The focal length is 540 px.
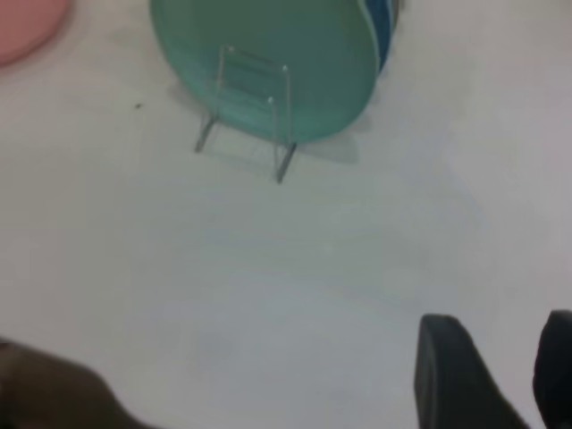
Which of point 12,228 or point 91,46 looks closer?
point 12,228

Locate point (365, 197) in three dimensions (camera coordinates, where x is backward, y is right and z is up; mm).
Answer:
(-508, 78, 20)

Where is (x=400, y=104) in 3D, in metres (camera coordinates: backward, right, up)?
(-0.565, 0.124, 0.119)

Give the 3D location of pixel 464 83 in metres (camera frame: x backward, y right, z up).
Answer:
(-0.584, 0.195, 0.145)

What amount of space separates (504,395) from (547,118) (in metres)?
0.30

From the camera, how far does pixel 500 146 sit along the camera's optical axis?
549mm

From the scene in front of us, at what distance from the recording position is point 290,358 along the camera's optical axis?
0.43 meters

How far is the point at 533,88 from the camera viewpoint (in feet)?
1.93

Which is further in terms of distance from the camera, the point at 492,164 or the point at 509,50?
the point at 509,50

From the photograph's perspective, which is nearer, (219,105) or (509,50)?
(219,105)

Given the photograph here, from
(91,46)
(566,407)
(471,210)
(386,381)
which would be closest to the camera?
(566,407)

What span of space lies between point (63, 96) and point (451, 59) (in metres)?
0.41

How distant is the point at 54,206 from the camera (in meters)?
0.48

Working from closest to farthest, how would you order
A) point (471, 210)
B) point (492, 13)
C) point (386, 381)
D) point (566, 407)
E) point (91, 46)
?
point (566, 407) < point (386, 381) < point (471, 210) < point (91, 46) < point (492, 13)

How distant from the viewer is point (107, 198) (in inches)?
19.17

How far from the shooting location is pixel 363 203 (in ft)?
1.66

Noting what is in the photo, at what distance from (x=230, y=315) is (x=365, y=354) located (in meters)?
0.11

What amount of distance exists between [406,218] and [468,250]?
0.06 metres

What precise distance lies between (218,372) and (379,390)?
0.414ft

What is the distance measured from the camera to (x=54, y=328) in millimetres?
430

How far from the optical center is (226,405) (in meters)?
0.41

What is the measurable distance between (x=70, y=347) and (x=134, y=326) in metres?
0.05

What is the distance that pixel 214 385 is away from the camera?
1.375 feet
